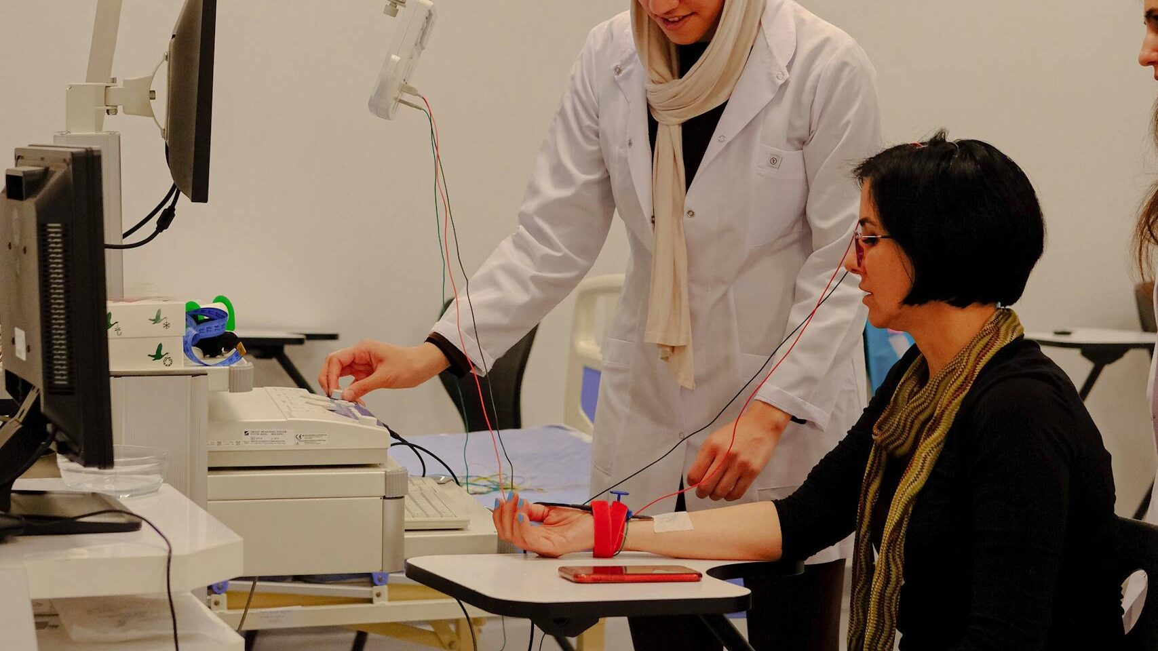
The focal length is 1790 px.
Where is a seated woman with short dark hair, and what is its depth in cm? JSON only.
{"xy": [935, 438], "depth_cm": 204.4}
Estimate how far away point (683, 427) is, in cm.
243.7
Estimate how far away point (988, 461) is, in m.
1.944
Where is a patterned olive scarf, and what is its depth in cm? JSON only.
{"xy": [897, 443], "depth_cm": 211.5}
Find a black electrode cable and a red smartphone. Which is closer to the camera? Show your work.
Black electrode cable: pixel (468, 292), depth ~ 252.4 cm
Red smartphone: pixel (628, 574), depth ~ 199.2 cm
Compare the depths: 199.2 < 252.4
Closer: red smartphone
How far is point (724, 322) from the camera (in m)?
2.413
